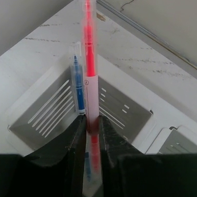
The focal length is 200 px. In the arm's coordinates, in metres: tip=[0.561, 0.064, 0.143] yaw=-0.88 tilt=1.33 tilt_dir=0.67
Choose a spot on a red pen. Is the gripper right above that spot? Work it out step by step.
Red pen: pixel (89, 49)
Going straight down, the gripper lands at: (92, 119)
Offset right in the image ≈ -0.004 m
Offset up in the image ≈ 0.029 m
Image right, in the arm's axes = (cos(yaw), sin(yaw)) = (cos(-0.88), sin(-0.88)) = (0.637, -0.771)
Image up, in the arm's axes = (-sin(yaw), cos(yaw)) = (0.771, 0.637)
Move = offset right × image right + offset up × image up = -0.004 × (0.637, -0.771) + 0.029 × (0.771, 0.637) = (0.020, 0.022) m
Goal = tip + move = (0.561, 0.064) + (0.020, 0.022) = (0.581, 0.086) m
Length of the move = √(0.020² + 0.022²) = 0.030 m
Lined up (within 0.02 m)? 0.030 ≥ 0.02, so no
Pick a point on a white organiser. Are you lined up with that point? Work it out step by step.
White organiser: pixel (45, 110)
Going straight down, the gripper lands at: (92, 119)
Offset right in the image ≈ -0.038 m
Offset up in the image ≈ 0.012 m
Image right, in the arm's axes = (cos(yaw), sin(yaw)) = (cos(-0.88), sin(-0.88)) = (0.637, -0.771)
Image up, in the arm's axes = (-sin(yaw), cos(yaw)) = (0.771, 0.637)
Move = offset right × image right + offset up × image up = -0.038 × (0.637, -0.771) + 0.012 × (0.771, 0.637) = (-0.015, 0.037) m
Goal = tip + move = (0.561, 0.064) + (-0.015, 0.037) = (0.546, 0.101) m
Length of the move = √((-0.015)² + 0.037²) = 0.040 m
Lined up (within 0.02 m)? 0.040 ≥ 0.02, so no
